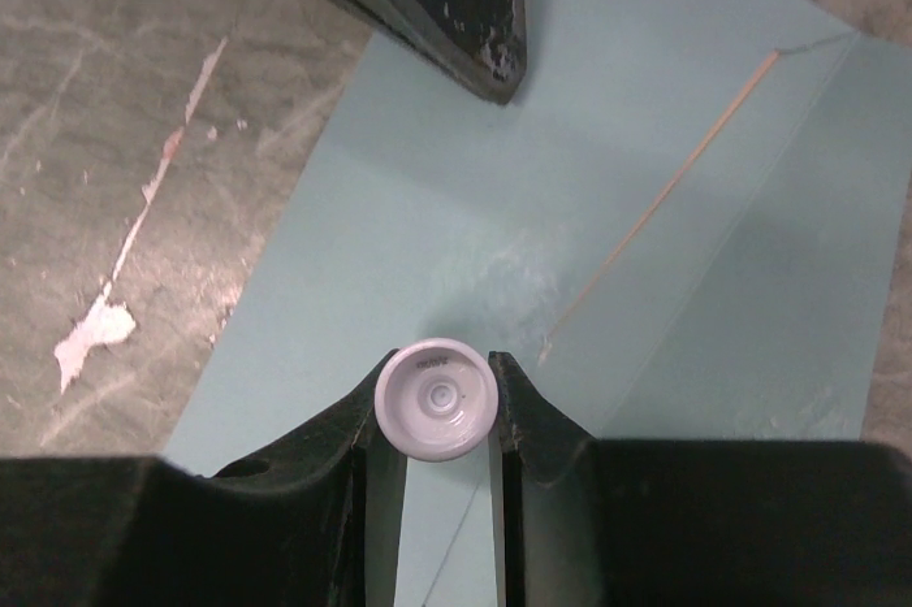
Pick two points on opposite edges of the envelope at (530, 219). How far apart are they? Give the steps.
True span ≈ 17.5 cm
Edges: (273, 234), (903, 198)
Apparent span = √((903 − 273)² + (234 − 198)²) = 631 px
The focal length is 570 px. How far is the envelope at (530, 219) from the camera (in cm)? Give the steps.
Depth = focal length × true span ÷ apparent span = 570 × 17.5 ÷ 631 = 15.8 cm
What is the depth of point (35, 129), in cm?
15.8
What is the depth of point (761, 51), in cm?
14.7
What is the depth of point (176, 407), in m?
0.171
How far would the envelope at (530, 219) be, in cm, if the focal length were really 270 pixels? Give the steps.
Depth = focal length × true span ÷ apparent span = 270 × 17.5 ÷ 631 = 7.5 cm
